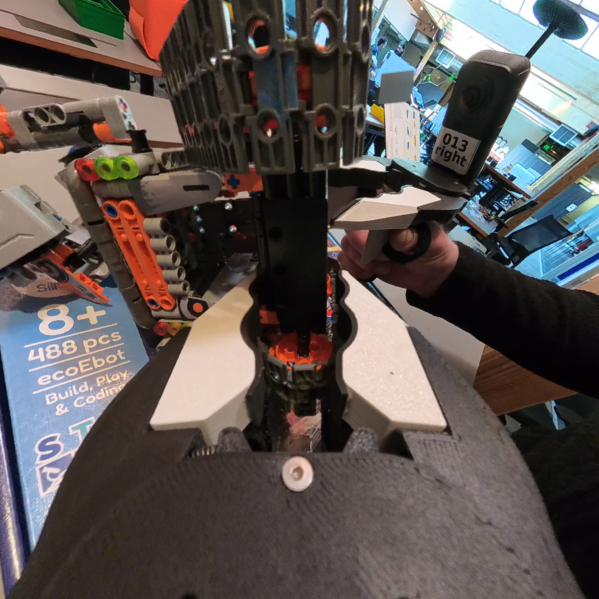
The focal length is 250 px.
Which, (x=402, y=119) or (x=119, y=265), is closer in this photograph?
(x=119, y=265)

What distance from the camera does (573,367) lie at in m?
0.292

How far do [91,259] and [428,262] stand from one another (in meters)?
0.281

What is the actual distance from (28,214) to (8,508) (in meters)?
0.126

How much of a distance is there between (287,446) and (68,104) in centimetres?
19.7

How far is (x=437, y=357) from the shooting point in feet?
0.261

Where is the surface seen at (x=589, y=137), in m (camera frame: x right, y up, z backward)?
(5.183, 2.899, -4.487)

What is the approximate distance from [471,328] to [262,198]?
0.330m

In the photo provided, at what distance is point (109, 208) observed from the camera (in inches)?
4.34

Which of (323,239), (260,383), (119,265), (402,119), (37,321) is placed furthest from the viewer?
(402,119)

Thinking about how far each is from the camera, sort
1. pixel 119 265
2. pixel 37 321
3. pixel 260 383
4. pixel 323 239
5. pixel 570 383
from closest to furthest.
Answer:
1. pixel 260 383
2. pixel 323 239
3. pixel 119 265
4. pixel 37 321
5. pixel 570 383

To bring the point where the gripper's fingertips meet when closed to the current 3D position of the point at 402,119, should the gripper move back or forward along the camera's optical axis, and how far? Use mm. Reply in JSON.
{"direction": "forward", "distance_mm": 974}

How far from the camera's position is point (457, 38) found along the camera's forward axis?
466.1cm

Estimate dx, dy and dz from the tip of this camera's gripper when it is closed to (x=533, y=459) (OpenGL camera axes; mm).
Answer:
(208, -158, -72)

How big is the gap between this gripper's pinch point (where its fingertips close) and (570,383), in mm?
387

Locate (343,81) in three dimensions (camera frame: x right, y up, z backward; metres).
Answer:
(0.012, 0.060, -0.069)

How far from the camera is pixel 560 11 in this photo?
159.6cm

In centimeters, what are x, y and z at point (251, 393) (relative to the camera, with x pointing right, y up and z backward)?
(-1.3, -2.6, -7.0)

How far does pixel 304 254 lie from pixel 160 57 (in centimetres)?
8.6

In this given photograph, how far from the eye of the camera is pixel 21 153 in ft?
0.906

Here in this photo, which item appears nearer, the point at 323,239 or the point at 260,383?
the point at 260,383

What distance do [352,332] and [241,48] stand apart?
0.087 metres

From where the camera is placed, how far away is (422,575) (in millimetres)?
38

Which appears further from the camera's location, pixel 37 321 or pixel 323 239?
pixel 37 321

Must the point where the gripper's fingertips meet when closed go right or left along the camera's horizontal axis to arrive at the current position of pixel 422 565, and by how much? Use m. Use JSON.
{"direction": "right", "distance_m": 0.019}

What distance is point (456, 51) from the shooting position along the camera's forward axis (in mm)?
4785

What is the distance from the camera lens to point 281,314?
12.0 centimetres
